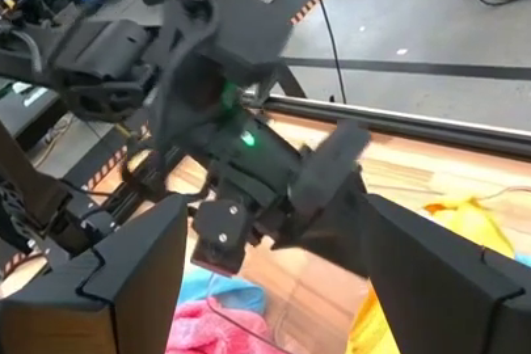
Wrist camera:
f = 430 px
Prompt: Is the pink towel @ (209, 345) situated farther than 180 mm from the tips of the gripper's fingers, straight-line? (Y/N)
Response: Y.

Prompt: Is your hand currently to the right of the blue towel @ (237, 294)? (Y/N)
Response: Y.

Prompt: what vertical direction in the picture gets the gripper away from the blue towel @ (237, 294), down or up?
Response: up

